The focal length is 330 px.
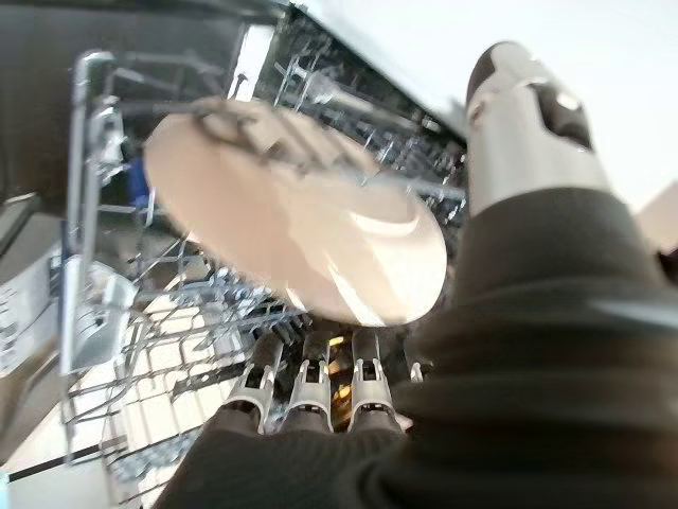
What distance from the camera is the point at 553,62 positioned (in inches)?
8.87

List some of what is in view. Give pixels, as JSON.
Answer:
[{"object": "plate", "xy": [306, 239]}]

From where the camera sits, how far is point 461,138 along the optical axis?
0.298 m

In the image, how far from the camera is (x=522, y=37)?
0.778 feet

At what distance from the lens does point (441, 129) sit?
309 mm

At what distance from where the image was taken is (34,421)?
1.214 ft
